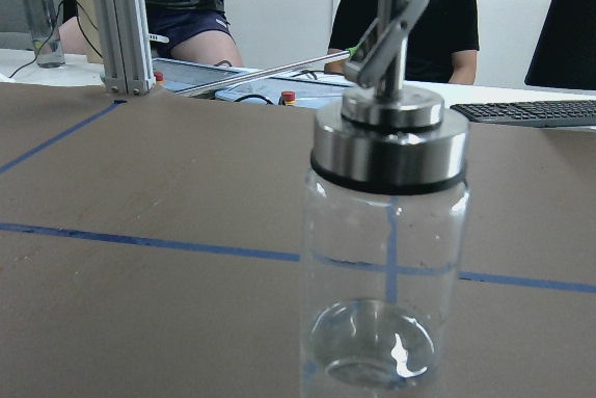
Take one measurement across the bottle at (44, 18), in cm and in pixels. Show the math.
True span ≈ 6.8 cm
Edges: (28, 22), (56, 16)
Span in pixels = √((56 - 28)² + (22 - 16)²) = 29 px
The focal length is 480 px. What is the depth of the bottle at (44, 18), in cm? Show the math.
Depth = focal length · true span / span in pixels = 480 · 6.8 / 29 = 112.6 cm
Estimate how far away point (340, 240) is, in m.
0.153
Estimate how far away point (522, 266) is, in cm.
38.4
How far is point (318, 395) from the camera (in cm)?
19.3
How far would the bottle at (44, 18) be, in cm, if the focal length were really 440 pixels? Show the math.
Depth = focal length · true span / span in pixels = 440 · 6.8 / 29 = 103.2 cm
